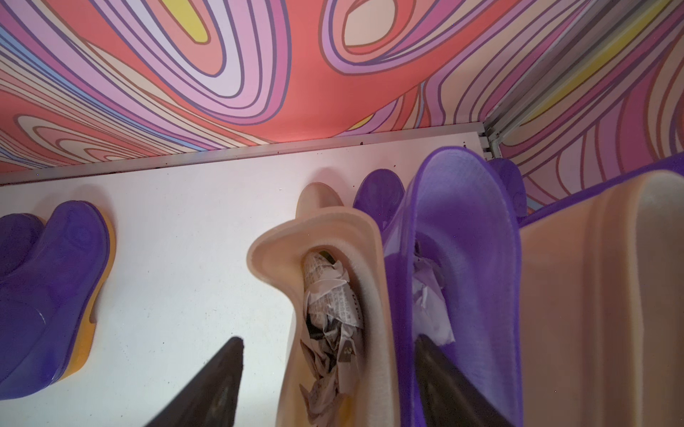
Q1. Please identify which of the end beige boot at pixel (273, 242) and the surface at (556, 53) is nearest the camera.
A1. the end beige boot at pixel (273, 242)

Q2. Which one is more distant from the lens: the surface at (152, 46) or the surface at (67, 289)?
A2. the surface at (67, 289)

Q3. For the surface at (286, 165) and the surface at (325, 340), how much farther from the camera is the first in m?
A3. about 0.235 metres

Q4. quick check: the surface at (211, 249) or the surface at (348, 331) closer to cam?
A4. the surface at (348, 331)

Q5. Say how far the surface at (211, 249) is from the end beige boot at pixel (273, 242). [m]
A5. about 0.319 metres

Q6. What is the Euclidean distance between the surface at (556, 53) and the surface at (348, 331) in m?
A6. about 0.431 metres

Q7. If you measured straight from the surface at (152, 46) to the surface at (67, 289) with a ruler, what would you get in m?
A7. about 0.324 metres

